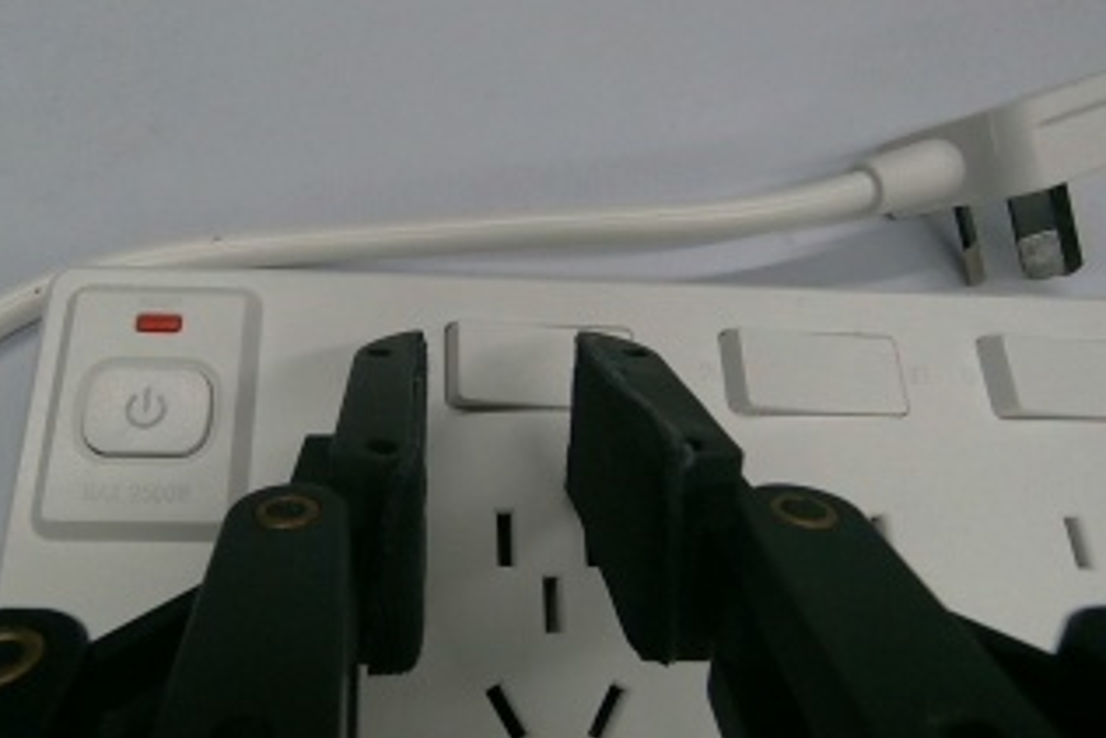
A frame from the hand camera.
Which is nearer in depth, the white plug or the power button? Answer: the power button
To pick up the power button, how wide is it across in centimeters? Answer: 1.8 cm
